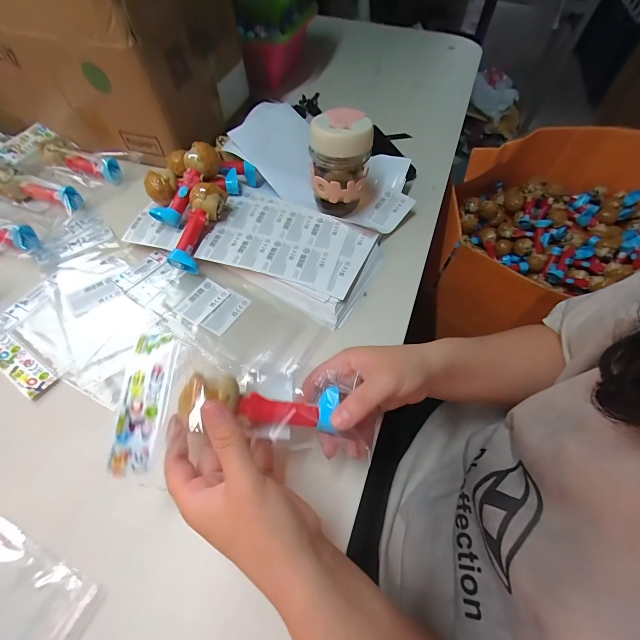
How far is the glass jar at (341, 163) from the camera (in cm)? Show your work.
Opposite edges: (342, 107), (339, 217)
Real span ≈ 14.6 cm
Span in pixels = √((342 - 339)² + (217 - 107)²) = 110 px
Focal length ≈ 330 px
Distance from the camera = focal length · real span / span in pixels = 330 · 14.6 / 110 = 43.8 cm
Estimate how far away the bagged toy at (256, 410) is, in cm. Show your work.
Opposite edges: (118, 404), (339, 404)
Real span ≈ 17.2 cm
Span in pixels = 339 - 118 = 221 px
Distance from the camera = focal length · real span / span in pixels = 330 · 17.2 / 221 = 25.7 cm
